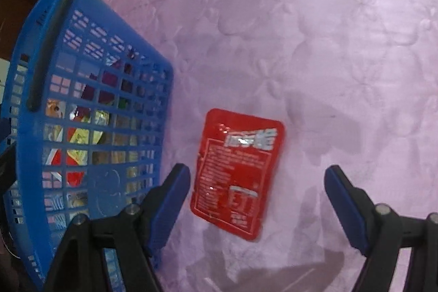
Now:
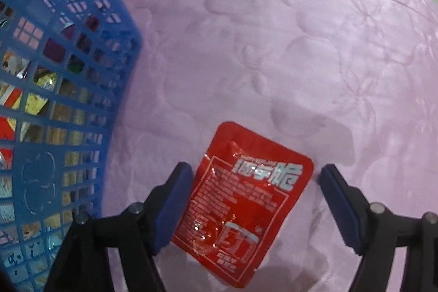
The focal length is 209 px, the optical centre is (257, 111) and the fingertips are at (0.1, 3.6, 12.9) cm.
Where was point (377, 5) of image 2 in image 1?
out of view
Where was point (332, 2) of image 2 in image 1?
[329, 0]
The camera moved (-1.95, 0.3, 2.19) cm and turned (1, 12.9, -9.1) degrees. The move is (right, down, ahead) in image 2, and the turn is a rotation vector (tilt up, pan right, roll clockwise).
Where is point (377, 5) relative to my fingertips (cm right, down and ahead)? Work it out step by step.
Match in image 1: out of view, so can't triangulate
Depth by eye ≈ 13.8 cm
Right of the camera ≈ 10.2 cm
Down from the camera ≈ -8.9 cm
Offset = (right, down, depth) - fingertips = (10.2, -8.9, 13.8) - (0.1, 3.6, 12.9) = (10.1, -12.5, 0.9) cm
Is that point where the fingertips would close? no
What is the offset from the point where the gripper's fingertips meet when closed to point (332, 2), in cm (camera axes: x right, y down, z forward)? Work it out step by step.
Match in image 1: (329, 0)
Lens distortion: noticeable, but triangulation still works here
With the camera's turn undone = (329, 0) rotated by (-1, -12.9, 9.1) degrees = (294, 19)
Parallax in x = 294 - 332 = -38 px
Pixels from centre = 294 - 257 = 37 px
Depth = (focal length × move right - pixels from centre × move ahead) / parallax = (209 × (-1.95) - 37 × 2.19) / (-38) = (-407.55 - 81.03) / (-38) = -488.58 / (-38) = 12.9 cm
Right of the camera ≈ 5.5 cm
Down from the camera ≈ -7.9 cm
Offset = (right, down, depth) - fingertips = (5.5, -7.9, 12.9) - (0.1, 3.6, 12.9) = (5.4, -11.5, 0.0) cm
Is that point where the fingertips would close? no
